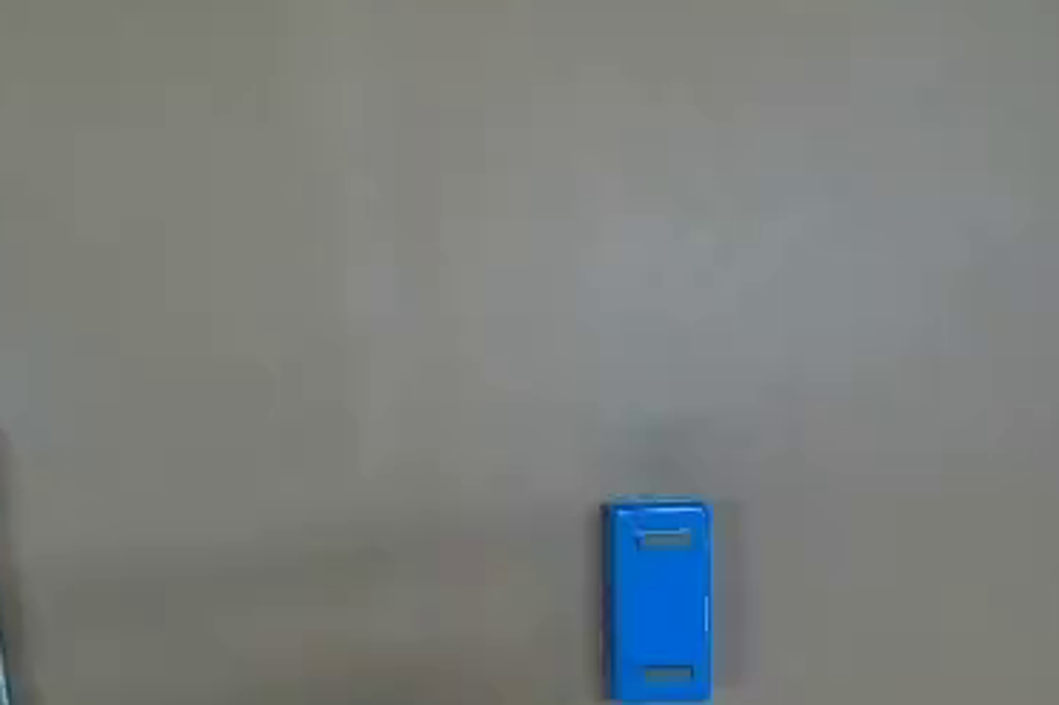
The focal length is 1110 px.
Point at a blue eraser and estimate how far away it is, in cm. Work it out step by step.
Location: (655, 538)
Opposite edges: (657, 500), (657, 703)
Apparent size = 703 - 500 = 203 px
True size ~ 11.0 cm
Distance = focal length * true size / apparent size = 1110 * 11.0 / 203 = 60.1 cm
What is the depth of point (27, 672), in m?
0.603
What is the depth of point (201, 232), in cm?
58.4
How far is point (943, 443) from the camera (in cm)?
61.6
